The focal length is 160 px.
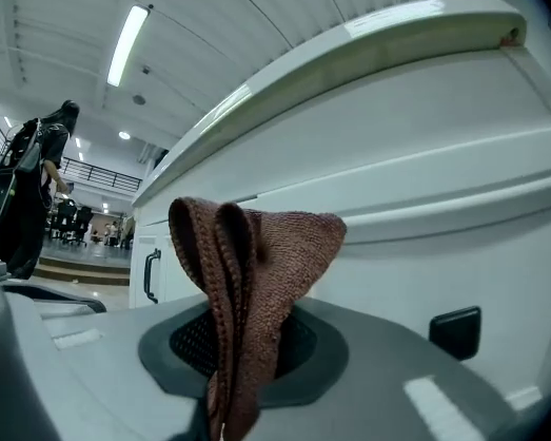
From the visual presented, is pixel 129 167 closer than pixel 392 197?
No

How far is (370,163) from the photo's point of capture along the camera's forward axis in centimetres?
10.7

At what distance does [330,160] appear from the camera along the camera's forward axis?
0.414ft

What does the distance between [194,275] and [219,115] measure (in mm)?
199

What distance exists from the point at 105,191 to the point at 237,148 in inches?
309.94

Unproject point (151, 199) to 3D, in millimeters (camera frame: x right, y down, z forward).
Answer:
(-407, -64, 425)

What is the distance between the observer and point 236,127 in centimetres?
18.5

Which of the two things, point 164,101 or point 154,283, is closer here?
point 154,283

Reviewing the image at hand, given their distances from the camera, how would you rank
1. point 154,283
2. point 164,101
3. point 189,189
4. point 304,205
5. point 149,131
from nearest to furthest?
point 304,205
point 189,189
point 154,283
point 164,101
point 149,131

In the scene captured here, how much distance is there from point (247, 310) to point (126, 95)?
3413mm

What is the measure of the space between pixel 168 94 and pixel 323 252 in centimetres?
310.5

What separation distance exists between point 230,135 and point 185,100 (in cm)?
289.5

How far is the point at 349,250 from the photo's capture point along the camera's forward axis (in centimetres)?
10.9

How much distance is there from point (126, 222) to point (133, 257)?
745.1 cm

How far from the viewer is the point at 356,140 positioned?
11.5 centimetres

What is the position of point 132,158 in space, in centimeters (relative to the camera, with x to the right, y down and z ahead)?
(-607.7, -261.0, 487.4)

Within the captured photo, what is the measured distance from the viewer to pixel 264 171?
0.17 meters

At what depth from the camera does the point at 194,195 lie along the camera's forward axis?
0.25m

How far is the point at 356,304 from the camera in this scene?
0.10 meters

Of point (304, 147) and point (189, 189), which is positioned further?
point (189, 189)

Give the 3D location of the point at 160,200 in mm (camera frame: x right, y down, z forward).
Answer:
(-311, -50, 363)

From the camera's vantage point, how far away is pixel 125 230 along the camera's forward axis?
4.99 meters

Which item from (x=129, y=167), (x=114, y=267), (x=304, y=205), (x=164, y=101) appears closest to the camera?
(x=304, y=205)
